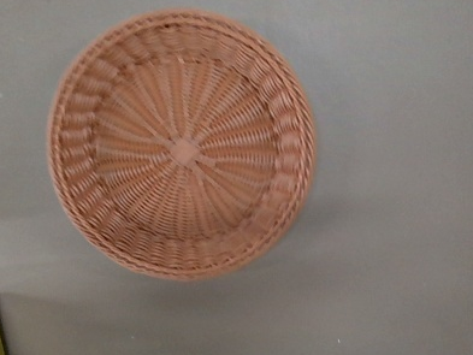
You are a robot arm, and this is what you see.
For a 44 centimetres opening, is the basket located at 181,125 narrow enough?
Yes
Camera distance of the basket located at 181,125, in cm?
54.9 centimetres
